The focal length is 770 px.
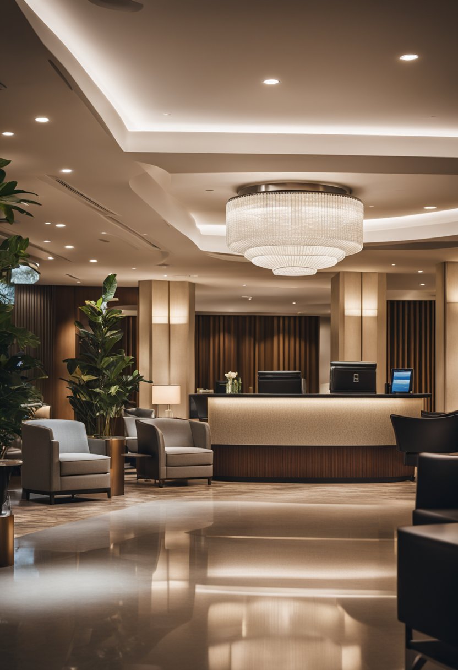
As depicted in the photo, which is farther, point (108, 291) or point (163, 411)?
point (163, 411)

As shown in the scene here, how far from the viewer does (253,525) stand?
22.4ft

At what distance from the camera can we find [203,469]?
988cm

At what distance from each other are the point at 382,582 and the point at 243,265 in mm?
8480

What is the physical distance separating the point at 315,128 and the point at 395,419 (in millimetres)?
3378

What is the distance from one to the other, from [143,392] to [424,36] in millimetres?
10528

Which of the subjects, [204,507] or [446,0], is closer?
[446,0]

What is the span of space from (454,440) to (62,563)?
4563mm

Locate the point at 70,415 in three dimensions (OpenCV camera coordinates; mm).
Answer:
(-3273, 1662, 15797)

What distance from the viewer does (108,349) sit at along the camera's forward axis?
29.0ft

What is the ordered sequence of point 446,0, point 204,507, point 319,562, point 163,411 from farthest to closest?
point 163,411 > point 204,507 > point 319,562 > point 446,0

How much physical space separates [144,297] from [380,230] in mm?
5393

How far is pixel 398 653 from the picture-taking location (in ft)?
11.3

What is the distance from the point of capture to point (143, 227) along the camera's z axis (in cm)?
970

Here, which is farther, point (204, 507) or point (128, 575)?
point (204, 507)

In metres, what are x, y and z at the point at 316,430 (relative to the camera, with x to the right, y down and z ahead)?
(1.16, 1.27, 10.18)

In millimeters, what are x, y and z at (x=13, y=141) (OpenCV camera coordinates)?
(-1778, -1592, 6324)

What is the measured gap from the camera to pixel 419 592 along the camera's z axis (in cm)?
310

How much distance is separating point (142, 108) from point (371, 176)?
10.1 feet

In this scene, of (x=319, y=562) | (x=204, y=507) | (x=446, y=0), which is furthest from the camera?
(x=204, y=507)

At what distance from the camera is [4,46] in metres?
4.45

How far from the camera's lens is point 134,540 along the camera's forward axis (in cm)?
611

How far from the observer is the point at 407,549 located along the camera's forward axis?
126 inches
